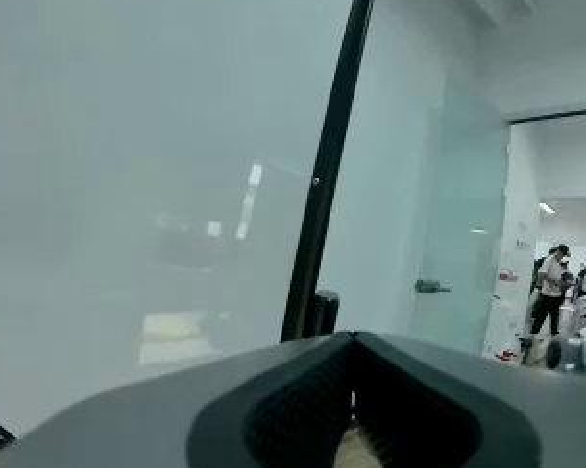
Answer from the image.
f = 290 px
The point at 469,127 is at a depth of 154.8 centimeters.
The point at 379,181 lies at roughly 144.4 centimeters from the camera.
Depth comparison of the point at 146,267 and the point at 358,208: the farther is the point at 358,208.
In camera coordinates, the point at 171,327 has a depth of 114.4 centimeters.
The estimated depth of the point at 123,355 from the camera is 107.5 centimeters.
